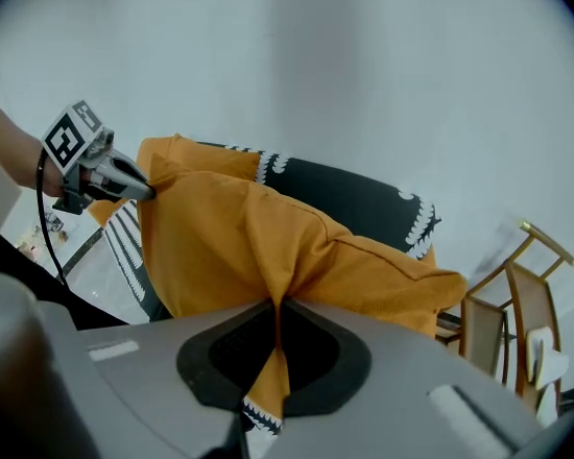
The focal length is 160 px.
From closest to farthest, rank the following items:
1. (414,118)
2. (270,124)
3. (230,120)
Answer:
(414,118) < (270,124) < (230,120)

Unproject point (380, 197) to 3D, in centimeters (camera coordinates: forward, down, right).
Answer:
(40.2, -8.8, 26.3)

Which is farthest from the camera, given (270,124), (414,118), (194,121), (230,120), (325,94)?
(194,121)

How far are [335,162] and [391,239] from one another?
11.39 inches

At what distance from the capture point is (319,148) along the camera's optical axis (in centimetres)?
44.8

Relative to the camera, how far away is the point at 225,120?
0.524m

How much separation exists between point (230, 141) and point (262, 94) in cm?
25.6

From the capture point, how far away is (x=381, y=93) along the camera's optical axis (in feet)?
0.873

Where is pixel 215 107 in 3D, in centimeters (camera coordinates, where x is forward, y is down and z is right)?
(50.0, -48.9, -28.6)

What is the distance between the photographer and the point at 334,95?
32.2 cm

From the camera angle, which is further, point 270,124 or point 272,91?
point 270,124

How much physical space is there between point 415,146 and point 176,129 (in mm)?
1088

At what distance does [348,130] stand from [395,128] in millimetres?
124

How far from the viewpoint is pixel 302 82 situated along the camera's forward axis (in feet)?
1.084

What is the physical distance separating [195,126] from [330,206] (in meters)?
0.732

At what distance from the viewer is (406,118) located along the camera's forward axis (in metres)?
0.276

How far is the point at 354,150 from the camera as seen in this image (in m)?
0.402

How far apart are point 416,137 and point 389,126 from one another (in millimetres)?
74

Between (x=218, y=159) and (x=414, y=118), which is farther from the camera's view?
(x=218, y=159)

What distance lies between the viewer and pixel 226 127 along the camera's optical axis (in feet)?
1.792

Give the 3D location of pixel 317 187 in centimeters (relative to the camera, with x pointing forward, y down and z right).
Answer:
(47.0, -13.0, 9.5)

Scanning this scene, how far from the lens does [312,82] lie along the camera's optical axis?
0.320m

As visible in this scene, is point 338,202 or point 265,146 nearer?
point 338,202
